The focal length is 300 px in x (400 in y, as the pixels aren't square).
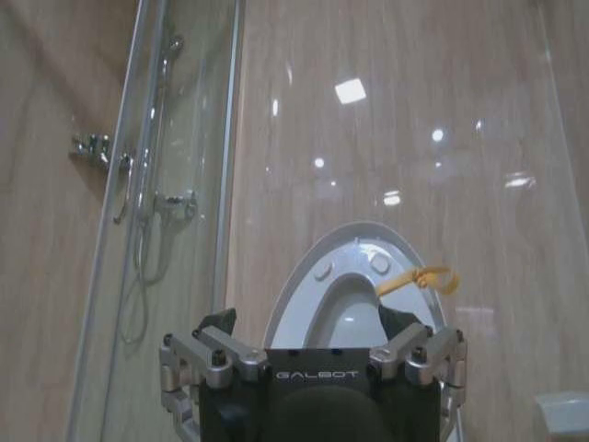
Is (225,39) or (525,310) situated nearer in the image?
(525,310)

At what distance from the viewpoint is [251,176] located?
1166 mm

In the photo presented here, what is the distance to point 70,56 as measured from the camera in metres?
1.249

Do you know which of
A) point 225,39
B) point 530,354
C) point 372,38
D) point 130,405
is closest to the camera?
point 530,354

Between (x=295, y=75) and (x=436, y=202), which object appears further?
(x=295, y=75)

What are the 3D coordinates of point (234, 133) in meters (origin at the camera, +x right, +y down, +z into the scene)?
(-0.260, -0.286, 1.244)

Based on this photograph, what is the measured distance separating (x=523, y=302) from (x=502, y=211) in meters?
0.171

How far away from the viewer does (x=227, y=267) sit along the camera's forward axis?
3.687ft

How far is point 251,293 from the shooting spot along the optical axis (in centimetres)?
103.6

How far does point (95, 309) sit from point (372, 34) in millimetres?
1046

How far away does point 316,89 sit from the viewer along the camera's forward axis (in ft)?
3.610

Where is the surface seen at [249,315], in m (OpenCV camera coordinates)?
(-0.159, 0.228, 1.015)

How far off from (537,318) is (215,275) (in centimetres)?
94.7

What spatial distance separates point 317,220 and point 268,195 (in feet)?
0.735

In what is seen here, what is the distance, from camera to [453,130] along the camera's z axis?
843 mm

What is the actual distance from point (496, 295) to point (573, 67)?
0.412 metres

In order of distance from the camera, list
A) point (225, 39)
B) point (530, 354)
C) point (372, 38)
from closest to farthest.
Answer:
1. point (530, 354)
2. point (372, 38)
3. point (225, 39)

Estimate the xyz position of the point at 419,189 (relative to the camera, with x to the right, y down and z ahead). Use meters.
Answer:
(0.351, -0.079, 0.855)

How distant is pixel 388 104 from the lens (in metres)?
0.953

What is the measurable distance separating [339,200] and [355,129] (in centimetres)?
18.9

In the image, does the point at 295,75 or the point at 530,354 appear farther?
the point at 295,75

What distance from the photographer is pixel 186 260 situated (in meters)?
1.037

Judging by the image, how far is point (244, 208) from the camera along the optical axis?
115.1 cm
